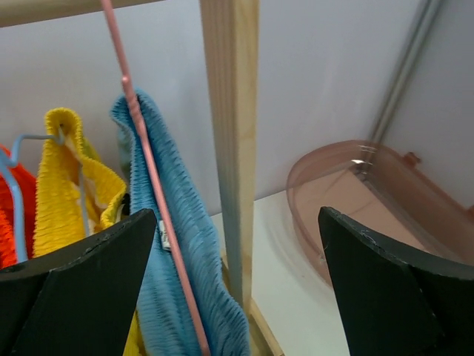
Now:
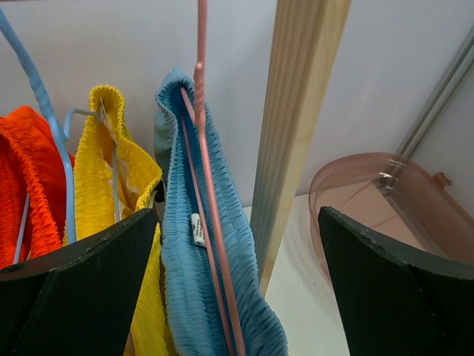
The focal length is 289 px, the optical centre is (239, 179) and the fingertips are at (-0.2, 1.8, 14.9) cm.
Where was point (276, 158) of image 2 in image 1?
[227, 157]
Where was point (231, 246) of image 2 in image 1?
[198, 247]
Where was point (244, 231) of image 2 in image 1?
[209, 230]
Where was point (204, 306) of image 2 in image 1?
[176, 308]
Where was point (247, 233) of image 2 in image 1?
[212, 232]
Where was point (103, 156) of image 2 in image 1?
[69, 178]
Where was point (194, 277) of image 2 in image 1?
[165, 281]
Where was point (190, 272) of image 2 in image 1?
[161, 277]
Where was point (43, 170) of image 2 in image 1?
[7, 198]
